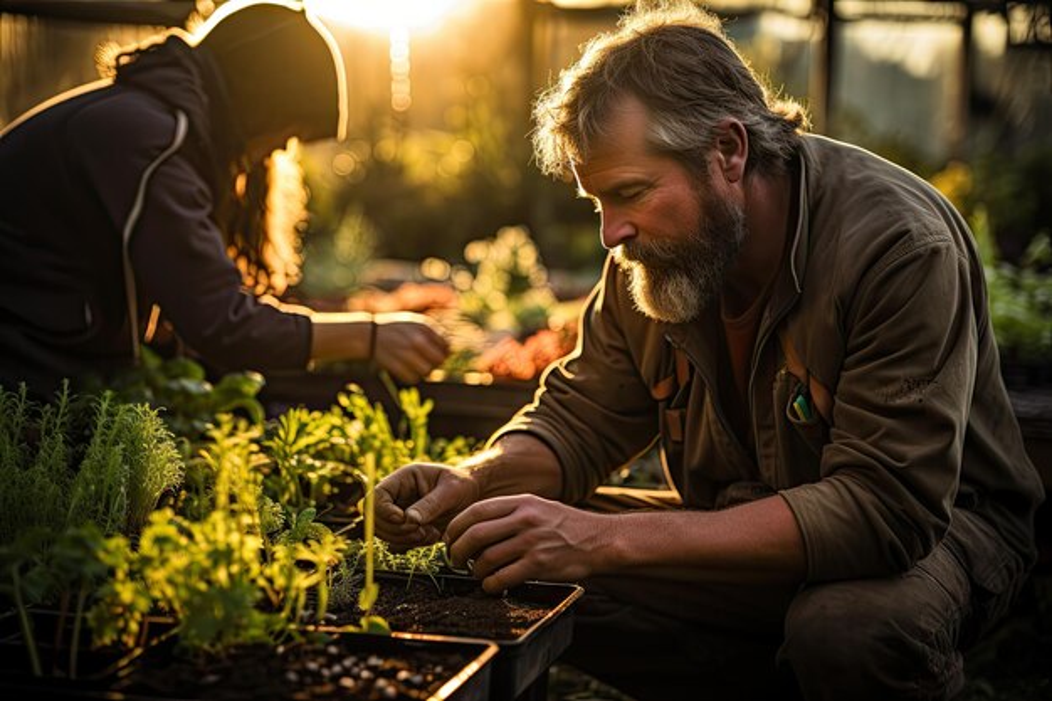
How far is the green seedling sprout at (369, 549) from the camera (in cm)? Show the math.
Edges: (365, 458), (378, 632)
Actual span ≈ 28.0 cm
Span in pixels = √((378 − 365)² + (632 − 458)²) = 174 px
Focal length ≈ 1410 px
Distance = focal length × actual span / span in pixels = 1410 × 28.0 / 174 = 226.9 cm
